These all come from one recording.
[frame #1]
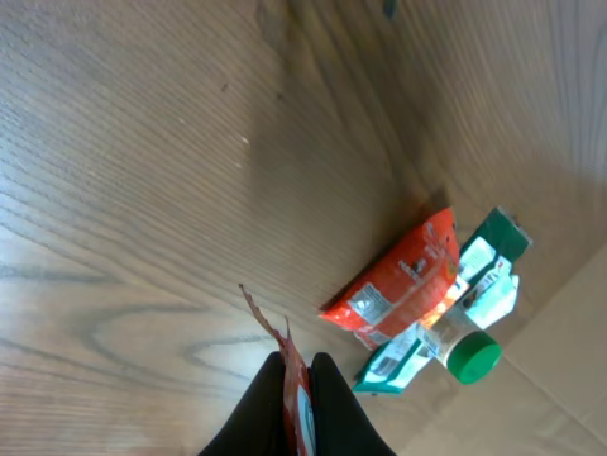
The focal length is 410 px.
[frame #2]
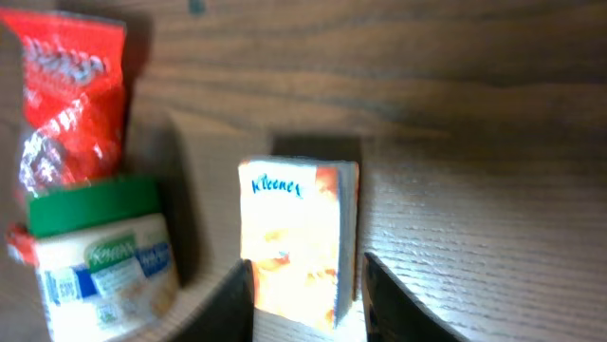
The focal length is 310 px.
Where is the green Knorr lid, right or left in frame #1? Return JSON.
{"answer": "right"}
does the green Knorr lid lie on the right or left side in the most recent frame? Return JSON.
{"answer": "left"}
